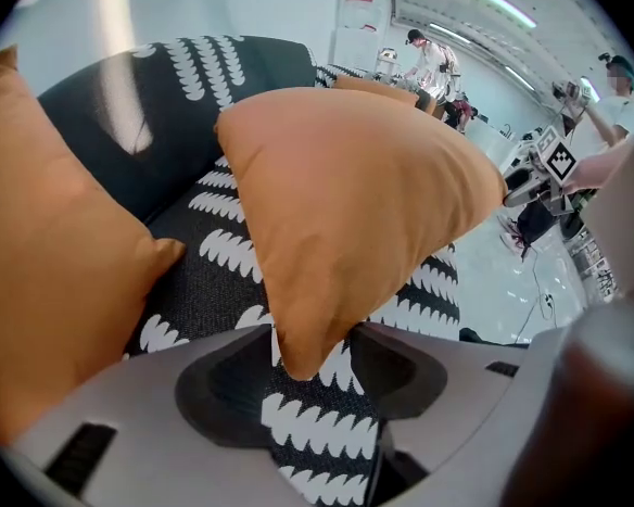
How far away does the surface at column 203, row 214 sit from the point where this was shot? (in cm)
21.8
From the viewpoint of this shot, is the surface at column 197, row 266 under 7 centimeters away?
no
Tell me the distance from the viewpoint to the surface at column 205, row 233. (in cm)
19.6
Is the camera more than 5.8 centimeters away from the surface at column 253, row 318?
yes
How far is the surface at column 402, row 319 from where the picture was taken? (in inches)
6.6
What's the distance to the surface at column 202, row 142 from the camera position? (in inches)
9.8
